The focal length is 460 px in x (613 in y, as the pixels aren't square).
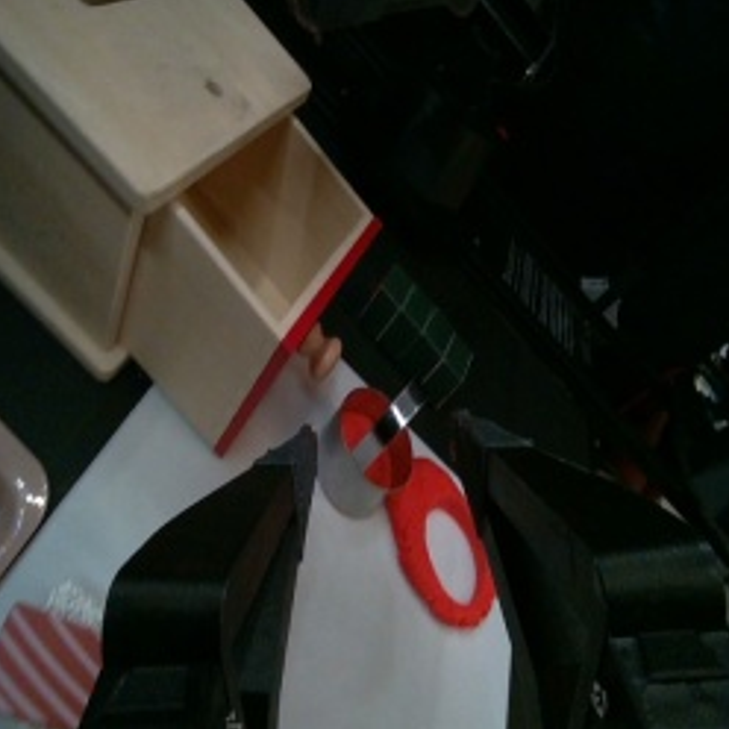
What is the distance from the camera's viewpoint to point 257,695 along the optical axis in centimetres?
9.9

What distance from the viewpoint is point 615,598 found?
70mm

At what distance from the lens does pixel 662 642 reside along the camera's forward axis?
0.229 ft

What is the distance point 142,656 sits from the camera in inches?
2.73

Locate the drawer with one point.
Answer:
(260,260)

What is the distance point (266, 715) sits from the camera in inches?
3.84

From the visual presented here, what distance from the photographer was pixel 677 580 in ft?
0.23
